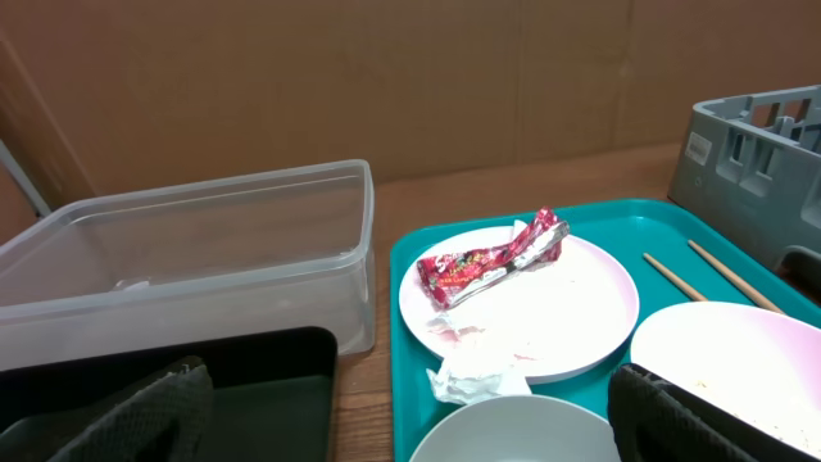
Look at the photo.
**Question:** Panning which way, left or right, would be sensible if you want the white plate near (583, 289) centred in the shot?
**Answer:** right

**Question:** To move the white plate near (583, 289) closer to the middle of the picture, which way would it have to go, right or left?
**Answer:** left

